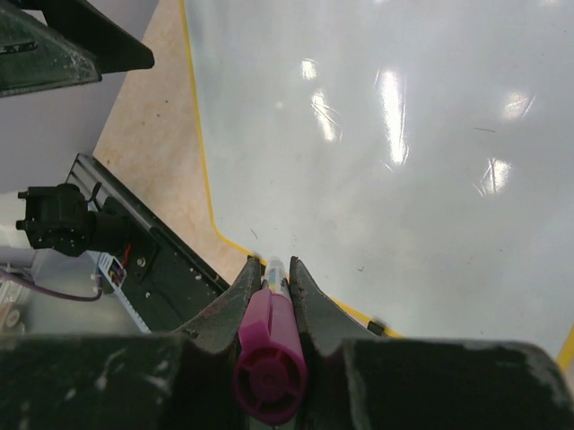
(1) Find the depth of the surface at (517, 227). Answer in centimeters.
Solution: I'd say 27.0 centimeters.
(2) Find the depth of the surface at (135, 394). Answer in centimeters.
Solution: I'd say 3.3 centimeters.
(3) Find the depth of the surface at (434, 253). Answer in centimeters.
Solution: I'd say 30.3 centimeters.
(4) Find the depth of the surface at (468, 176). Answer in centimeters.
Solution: I'd say 29.9 centimeters.
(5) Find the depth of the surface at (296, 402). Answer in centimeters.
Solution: I'd say 6.6 centimeters.
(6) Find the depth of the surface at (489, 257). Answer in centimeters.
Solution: I'd say 27.8 centimeters.
